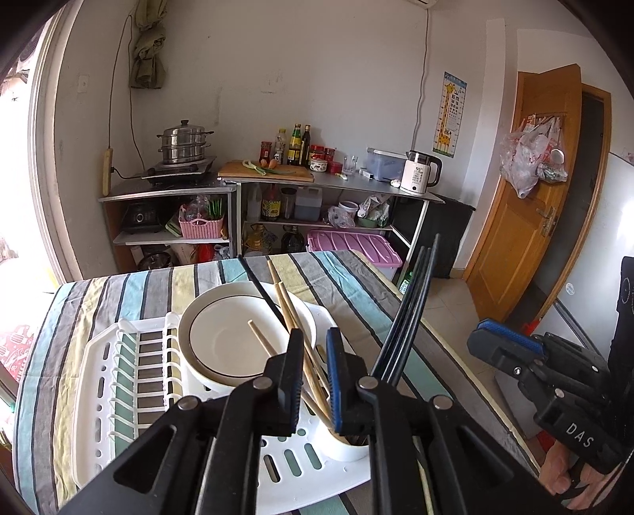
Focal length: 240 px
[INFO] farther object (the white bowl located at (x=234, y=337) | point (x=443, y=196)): Point (x=443, y=196).
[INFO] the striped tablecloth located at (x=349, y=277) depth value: 49.7 cm.
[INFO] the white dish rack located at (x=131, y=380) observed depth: 22.4 cm.
